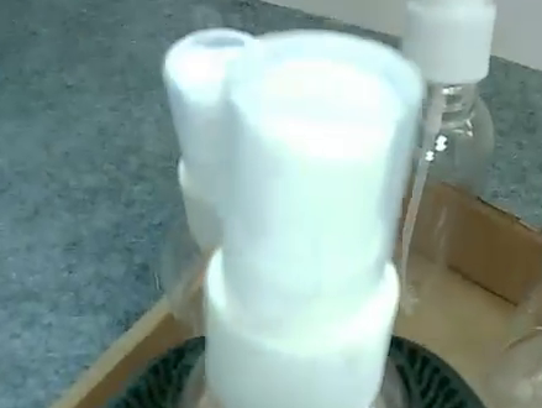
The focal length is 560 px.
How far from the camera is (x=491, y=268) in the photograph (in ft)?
0.689

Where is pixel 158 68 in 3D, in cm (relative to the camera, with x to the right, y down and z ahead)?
(-6.1, -7.4, 31.7)

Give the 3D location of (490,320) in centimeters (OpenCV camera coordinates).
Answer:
(8.6, 4.6, 21.1)

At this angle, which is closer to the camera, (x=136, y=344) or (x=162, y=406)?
(x=162, y=406)

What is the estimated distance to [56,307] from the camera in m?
0.225

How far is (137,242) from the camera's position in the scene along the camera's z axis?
24.3 centimetres

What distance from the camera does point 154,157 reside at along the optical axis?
275 millimetres

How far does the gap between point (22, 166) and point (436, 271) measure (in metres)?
0.195

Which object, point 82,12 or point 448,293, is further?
point 82,12

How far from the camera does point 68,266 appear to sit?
0.237 meters

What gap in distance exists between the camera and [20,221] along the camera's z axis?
253mm

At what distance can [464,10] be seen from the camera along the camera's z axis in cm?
13.0

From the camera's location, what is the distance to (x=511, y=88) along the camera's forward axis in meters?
0.298

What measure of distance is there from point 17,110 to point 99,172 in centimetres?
6.5

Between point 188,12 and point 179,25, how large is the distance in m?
0.013

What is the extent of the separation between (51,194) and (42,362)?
8.3cm

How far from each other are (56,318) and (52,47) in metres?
0.176

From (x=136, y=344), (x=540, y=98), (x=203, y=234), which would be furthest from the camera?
(x=540, y=98)

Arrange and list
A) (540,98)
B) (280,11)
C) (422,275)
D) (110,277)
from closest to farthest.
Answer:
(422,275) < (110,277) < (540,98) < (280,11)

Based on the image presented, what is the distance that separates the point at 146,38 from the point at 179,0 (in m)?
0.042

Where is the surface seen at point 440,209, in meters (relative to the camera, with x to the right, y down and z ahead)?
(0.053, 0.002, 0.172)

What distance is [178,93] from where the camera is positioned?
0.092 metres
